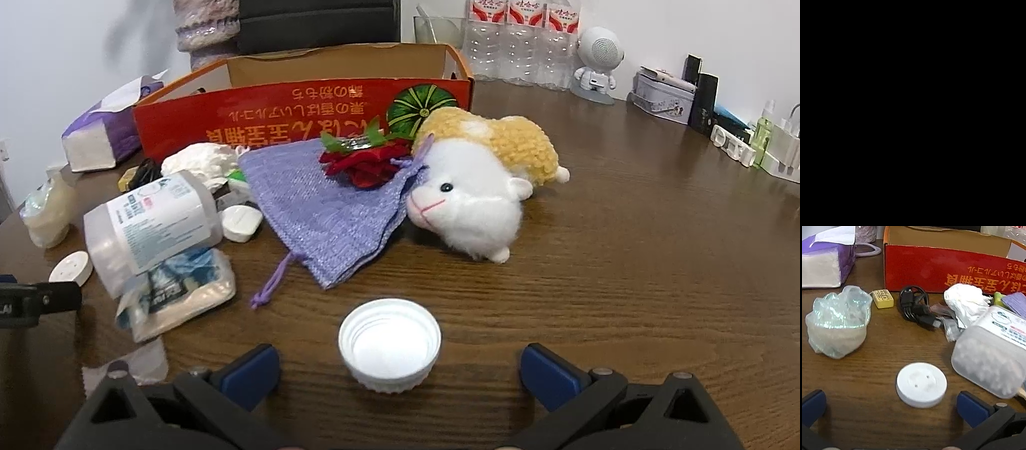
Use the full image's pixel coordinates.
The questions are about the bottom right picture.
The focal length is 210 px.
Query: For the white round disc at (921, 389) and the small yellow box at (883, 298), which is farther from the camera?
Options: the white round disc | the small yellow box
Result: the small yellow box
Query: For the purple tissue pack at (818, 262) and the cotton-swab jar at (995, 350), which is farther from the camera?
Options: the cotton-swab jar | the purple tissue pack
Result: the purple tissue pack
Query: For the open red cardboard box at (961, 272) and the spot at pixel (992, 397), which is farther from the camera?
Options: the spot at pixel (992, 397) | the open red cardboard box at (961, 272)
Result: the open red cardboard box at (961, 272)
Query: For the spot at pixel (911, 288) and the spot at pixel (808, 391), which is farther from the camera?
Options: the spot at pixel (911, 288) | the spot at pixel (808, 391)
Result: the spot at pixel (911, 288)
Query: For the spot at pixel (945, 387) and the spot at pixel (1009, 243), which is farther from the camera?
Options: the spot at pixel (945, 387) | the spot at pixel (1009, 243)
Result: the spot at pixel (1009, 243)
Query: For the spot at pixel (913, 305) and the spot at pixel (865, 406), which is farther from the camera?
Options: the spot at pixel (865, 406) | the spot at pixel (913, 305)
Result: the spot at pixel (913, 305)
